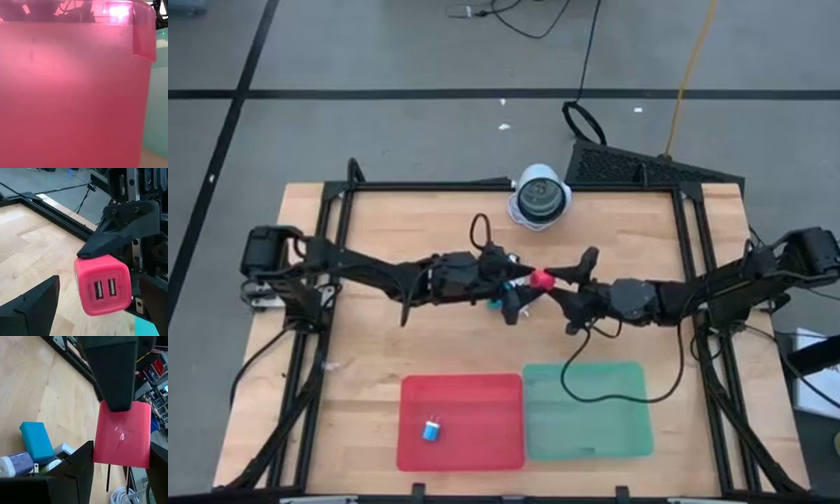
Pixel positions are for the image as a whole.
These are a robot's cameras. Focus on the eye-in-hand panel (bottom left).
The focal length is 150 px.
Length of the teal block near (37, 441)?
(A) 13cm (B) 7cm
Answer: (B)
The teal block near (37, 441) less wide than 2cm?
(A) Yes (B) No
Answer: (B)
Camera distance of the teal block near (37, 441)?
(A) 22cm (B) 15cm
Answer: (A)
